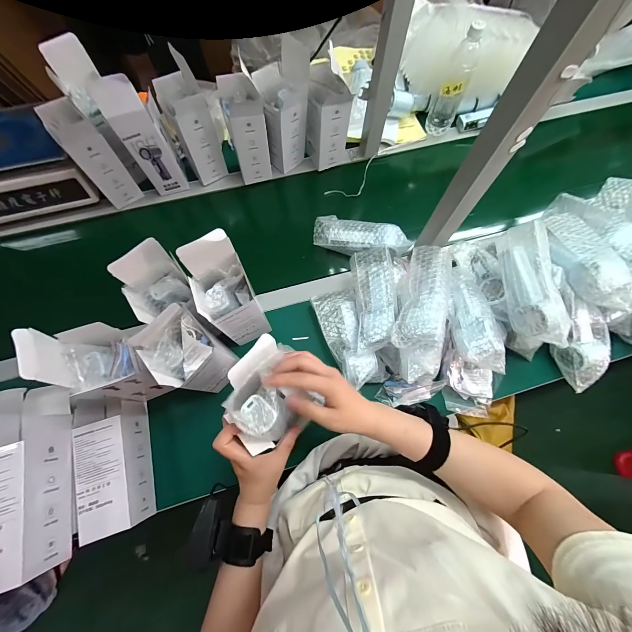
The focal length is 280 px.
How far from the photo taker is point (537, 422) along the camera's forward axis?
1299mm

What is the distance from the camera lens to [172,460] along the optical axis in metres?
0.514

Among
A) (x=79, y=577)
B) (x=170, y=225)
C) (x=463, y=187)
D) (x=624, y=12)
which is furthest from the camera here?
(x=79, y=577)

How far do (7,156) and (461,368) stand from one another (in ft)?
3.333

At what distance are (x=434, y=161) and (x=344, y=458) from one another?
2.828ft

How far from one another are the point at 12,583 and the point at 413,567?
0.449 metres

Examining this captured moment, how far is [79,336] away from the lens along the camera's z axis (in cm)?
39.5

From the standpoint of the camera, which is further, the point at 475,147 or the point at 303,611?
the point at 475,147

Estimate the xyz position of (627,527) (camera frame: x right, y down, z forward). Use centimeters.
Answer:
(117.3, 79.3, 106.0)

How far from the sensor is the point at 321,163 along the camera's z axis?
0.699 m

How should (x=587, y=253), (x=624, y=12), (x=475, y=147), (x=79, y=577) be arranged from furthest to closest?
(x=79, y=577) > (x=587, y=253) > (x=475, y=147) > (x=624, y=12)

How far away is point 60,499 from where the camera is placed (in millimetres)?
394

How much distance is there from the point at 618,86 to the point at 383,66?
0.978m

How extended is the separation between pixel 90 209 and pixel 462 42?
934 mm

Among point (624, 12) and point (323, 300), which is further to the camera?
point (323, 300)

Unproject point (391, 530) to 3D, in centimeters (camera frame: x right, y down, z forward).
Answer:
(7.0, 19.7, 25.9)

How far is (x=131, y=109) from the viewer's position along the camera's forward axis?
50.8 cm

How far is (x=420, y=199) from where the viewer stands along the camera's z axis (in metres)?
0.955

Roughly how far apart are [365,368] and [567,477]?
1.304 m

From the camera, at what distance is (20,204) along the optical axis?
23.95 inches

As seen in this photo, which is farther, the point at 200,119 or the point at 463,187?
the point at 200,119

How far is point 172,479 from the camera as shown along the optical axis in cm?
50.5

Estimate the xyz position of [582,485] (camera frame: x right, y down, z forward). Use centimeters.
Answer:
(107.8, 68.7, 114.0)
